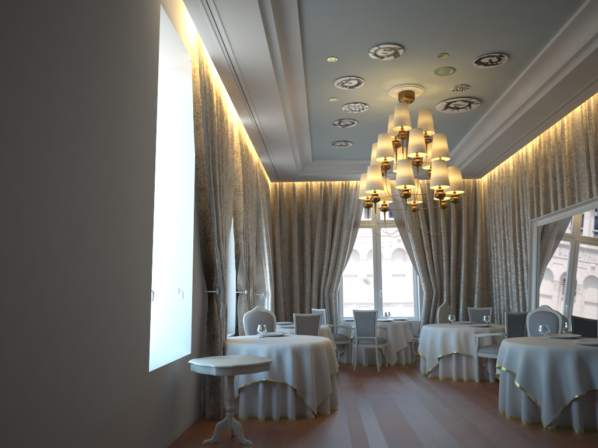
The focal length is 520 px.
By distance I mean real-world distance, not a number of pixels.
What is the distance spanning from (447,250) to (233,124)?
6.20 meters

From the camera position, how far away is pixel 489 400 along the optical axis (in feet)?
22.3

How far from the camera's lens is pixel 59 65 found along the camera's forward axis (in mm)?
2906

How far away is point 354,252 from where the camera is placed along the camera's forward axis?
1894 centimetres

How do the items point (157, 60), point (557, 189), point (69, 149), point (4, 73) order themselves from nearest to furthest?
point (4, 73) < point (69, 149) < point (157, 60) < point (557, 189)

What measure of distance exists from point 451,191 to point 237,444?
4.40 meters

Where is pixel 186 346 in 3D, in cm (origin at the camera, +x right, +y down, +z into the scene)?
(-123, 134, 568)

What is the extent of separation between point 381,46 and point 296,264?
6.73 meters

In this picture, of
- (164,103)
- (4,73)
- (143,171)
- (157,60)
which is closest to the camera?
(4,73)

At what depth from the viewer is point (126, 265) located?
3.85 m

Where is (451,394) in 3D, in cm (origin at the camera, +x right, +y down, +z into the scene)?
(213, 238, 725)

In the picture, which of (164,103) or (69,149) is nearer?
(69,149)

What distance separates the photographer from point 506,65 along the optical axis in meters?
6.71

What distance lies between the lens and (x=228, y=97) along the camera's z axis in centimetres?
787

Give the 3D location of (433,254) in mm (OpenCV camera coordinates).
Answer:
(3102, 707, 11935)

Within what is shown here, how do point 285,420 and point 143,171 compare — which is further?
point 285,420

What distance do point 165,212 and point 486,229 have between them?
28.4ft

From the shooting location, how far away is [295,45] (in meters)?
6.01

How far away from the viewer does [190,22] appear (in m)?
5.84

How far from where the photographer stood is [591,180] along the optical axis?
7.25 m

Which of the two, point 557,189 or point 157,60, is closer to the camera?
point 157,60

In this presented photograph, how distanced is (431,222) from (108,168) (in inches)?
378

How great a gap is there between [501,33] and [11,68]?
520 centimetres
